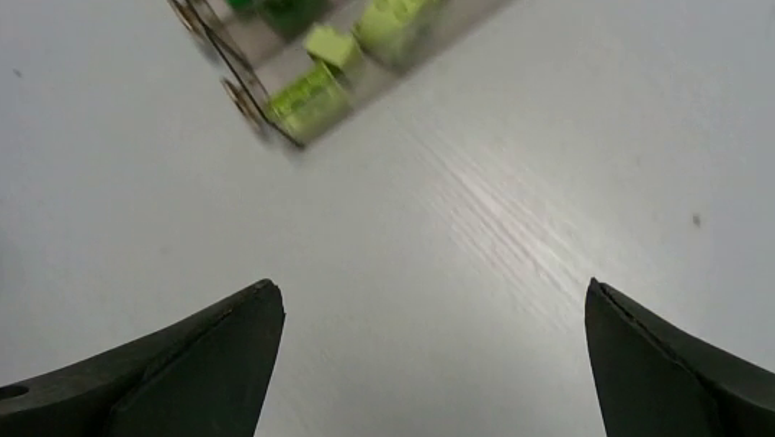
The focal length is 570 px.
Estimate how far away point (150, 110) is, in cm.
43.1
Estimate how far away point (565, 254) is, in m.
0.385
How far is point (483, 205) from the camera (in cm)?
39.5
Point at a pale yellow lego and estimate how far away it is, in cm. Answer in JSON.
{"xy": [333, 48], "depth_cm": 38.8}
